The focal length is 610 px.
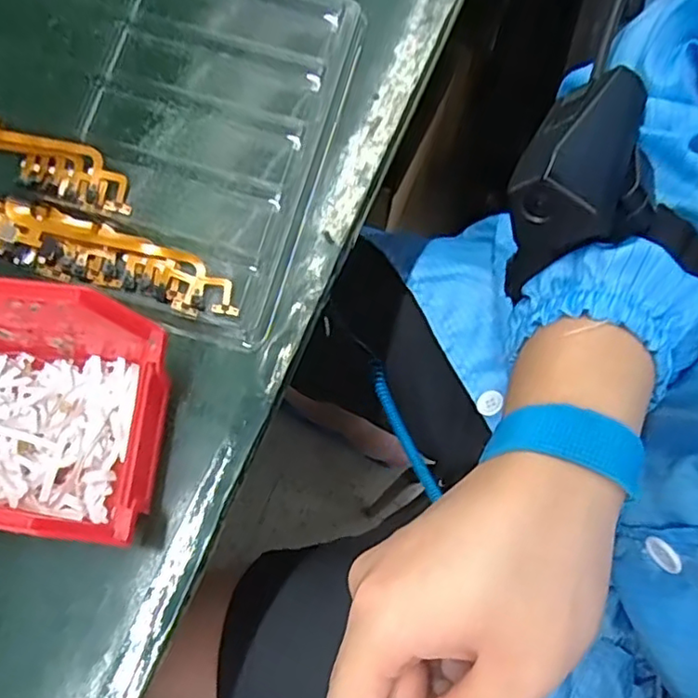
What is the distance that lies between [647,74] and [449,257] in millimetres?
270

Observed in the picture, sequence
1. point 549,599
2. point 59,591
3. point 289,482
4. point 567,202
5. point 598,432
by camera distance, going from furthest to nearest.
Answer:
point 289,482
point 59,591
point 567,202
point 598,432
point 549,599

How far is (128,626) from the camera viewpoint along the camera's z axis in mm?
278

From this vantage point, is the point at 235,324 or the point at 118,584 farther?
the point at 235,324

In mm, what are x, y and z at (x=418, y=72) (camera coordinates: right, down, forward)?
(41, -156, 415)

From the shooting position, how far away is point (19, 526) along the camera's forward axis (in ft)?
0.75

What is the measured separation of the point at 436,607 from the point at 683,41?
0.749 ft

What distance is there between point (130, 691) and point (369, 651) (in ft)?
0.52

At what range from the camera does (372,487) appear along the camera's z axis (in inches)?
40.59

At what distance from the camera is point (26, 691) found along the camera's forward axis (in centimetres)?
26.5

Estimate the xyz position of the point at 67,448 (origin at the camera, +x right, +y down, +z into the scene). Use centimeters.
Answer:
(-14.2, 5.3, 30.3)

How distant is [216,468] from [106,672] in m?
0.11

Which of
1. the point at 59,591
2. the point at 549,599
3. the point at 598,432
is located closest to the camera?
the point at 549,599

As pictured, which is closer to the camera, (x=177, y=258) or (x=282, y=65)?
(x=177, y=258)

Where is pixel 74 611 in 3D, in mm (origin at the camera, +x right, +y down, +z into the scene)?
(-137, 132, 283)

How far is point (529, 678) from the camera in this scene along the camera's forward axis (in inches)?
6.56

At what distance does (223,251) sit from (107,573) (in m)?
0.18

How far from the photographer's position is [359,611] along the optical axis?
0.580ft

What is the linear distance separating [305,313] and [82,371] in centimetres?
12.2

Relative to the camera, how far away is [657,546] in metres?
0.27

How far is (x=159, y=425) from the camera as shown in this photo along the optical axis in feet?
0.97

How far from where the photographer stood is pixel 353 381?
1.905 feet
